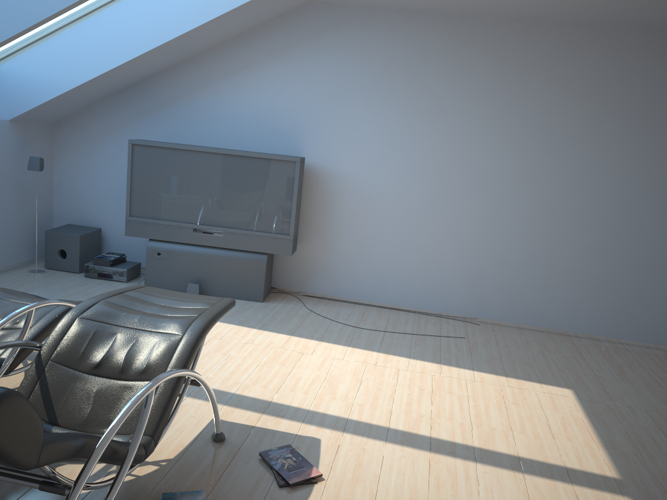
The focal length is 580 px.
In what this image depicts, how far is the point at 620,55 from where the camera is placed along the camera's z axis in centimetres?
519

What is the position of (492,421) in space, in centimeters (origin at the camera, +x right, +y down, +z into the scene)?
(101, 109, 368)

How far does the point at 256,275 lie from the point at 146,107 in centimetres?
216

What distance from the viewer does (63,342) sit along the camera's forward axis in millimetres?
2715

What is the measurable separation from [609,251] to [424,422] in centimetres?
300

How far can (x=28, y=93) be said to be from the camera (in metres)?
5.54

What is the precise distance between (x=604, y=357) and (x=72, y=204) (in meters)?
5.66

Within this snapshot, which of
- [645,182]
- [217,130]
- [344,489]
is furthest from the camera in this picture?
[217,130]

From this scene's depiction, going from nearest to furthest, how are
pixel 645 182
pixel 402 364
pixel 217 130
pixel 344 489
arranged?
pixel 344 489
pixel 402 364
pixel 645 182
pixel 217 130

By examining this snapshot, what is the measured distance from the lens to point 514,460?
3.24 metres

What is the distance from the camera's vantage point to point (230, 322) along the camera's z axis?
503cm

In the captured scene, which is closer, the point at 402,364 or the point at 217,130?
the point at 402,364

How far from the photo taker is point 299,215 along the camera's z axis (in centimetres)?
597

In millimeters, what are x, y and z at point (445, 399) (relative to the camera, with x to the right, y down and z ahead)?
(761, 1019, 3937)

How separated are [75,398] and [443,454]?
194 centimetres

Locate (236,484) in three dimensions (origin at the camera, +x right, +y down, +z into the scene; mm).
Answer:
(-461, 1119, 2752)

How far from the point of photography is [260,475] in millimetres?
2846

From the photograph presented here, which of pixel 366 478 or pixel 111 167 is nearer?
pixel 366 478

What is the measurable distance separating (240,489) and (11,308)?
68.3 inches

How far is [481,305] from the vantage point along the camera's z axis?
5793mm

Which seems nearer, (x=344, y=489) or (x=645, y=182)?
(x=344, y=489)

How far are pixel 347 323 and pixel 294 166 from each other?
5.11 ft

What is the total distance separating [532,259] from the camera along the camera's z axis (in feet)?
18.5
